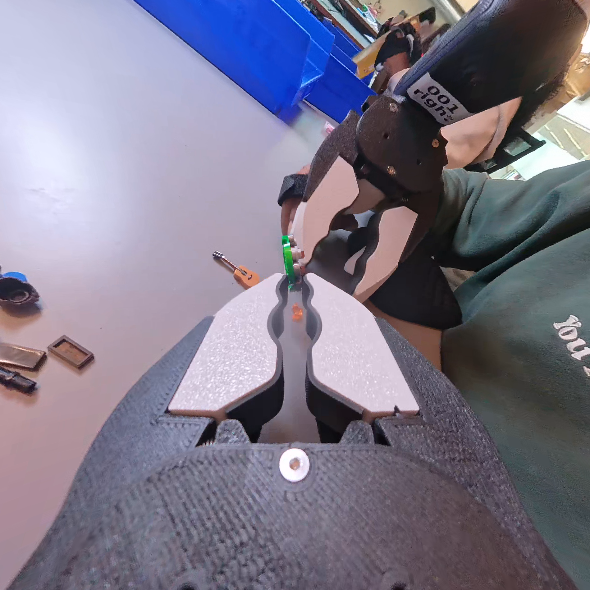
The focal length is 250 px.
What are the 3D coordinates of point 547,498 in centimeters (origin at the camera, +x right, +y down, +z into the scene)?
(16.2, 13.0, 16.0)

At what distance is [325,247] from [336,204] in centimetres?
10.5

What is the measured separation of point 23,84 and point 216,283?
0.645ft

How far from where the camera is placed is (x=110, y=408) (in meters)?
0.12

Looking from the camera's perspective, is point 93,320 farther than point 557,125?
No

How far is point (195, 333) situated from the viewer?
3.44 inches

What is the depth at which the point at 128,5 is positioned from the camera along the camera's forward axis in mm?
318

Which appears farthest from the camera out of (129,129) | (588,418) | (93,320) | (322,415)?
(129,129)

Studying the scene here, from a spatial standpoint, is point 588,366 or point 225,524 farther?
point 588,366

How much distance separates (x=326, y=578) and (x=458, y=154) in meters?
1.02

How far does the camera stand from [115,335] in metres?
0.13

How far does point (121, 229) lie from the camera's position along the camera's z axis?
161 millimetres

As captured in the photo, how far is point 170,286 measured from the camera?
16.0cm

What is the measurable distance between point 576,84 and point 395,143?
6848 millimetres

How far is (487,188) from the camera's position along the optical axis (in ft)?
1.19

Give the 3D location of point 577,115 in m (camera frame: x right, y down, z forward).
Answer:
(4.727, -3.007, 4.145)

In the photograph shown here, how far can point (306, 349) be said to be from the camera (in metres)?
0.19

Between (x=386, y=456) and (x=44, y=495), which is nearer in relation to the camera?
(x=386, y=456)

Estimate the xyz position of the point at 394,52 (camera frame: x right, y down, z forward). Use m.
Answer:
(0.237, -0.577, 0.591)

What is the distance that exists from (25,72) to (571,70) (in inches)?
271.25

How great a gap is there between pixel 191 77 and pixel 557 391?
486 mm

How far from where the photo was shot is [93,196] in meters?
0.16

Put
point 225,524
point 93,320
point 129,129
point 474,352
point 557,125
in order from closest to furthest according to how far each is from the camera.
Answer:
point 225,524, point 93,320, point 129,129, point 474,352, point 557,125
